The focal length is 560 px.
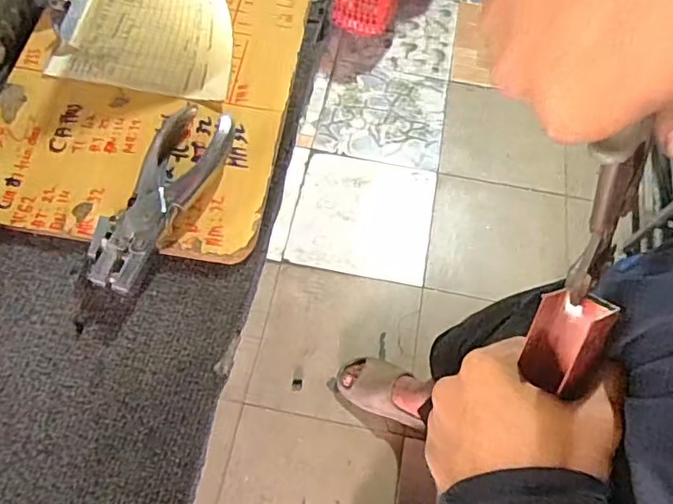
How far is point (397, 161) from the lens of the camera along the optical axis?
69.93 inches

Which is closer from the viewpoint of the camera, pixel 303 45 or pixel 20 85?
pixel 20 85

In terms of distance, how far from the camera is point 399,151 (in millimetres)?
1797

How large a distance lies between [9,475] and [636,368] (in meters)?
0.374

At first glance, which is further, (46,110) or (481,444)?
(46,110)

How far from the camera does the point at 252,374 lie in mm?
1425

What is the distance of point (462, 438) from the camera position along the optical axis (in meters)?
0.307

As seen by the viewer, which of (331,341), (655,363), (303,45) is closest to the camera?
(655,363)

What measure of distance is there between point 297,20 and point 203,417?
377mm

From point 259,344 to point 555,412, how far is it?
4.032 feet

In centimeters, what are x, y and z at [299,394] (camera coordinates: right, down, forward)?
(-9.4, 36.5, 142.2)

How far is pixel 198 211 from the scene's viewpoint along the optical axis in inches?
17.29

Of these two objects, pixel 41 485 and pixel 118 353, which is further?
pixel 118 353

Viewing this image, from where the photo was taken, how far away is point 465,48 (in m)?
2.031

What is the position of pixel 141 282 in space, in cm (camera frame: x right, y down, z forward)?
(-14.5, 2.3, 41.1)

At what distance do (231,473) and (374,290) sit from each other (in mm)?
601

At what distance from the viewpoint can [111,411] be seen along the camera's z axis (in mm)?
371

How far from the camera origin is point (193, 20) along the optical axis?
0.506 metres

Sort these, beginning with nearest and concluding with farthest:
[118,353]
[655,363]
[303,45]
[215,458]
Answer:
[655,363]
[118,353]
[303,45]
[215,458]

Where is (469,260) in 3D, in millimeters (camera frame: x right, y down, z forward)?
(390, 24, 1628)

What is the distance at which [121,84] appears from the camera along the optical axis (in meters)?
0.486

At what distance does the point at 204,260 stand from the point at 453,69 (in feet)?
5.824

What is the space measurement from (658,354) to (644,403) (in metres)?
0.025
